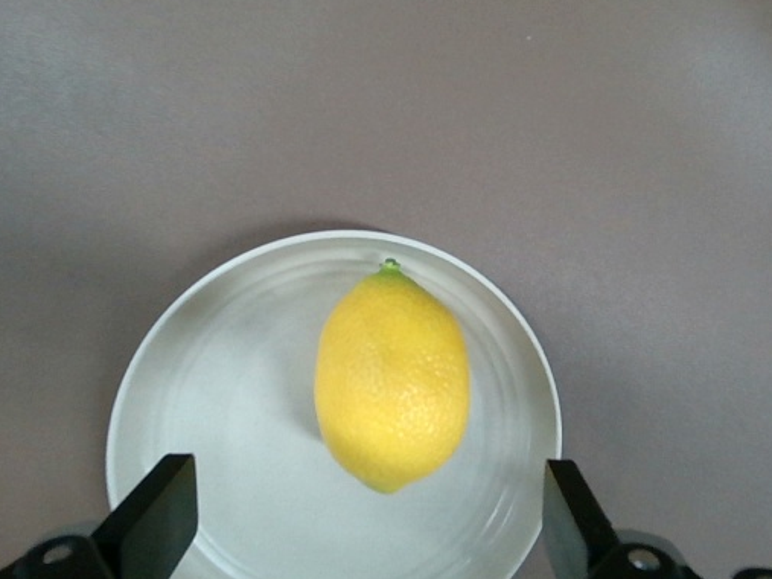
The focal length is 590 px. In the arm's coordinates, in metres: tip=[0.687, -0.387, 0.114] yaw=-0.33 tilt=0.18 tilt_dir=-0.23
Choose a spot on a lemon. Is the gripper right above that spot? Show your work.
Lemon: at (390, 380)
Where the gripper would land: (353, 423)
Error right in the picture ~ 0.014 m
Error up in the picture ~ 0.017 m
Picture right, in the arm's axes = (cos(yaw), sin(yaw)) = (cos(-0.33), sin(-0.33)) = (0.946, -0.324)
Picture up, in the arm's axes = (-sin(yaw), cos(yaw)) = (0.324, 0.946)
Move = error right * picture right + error up * picture up = 0.014 * (0.946, -0.324) + 0.017 * (0.324, 0.946) = (0.019, 0.012) m
Target = tip + move = (0.687, -0.387) + (0.019, 0.012) = (0.706, -0.375) m
Distance to move = sqrt(0.019**2 + 0.012**2) = 0.022 m
Lined up (within 0.02 m)? 0.022 >= 0.02, so no
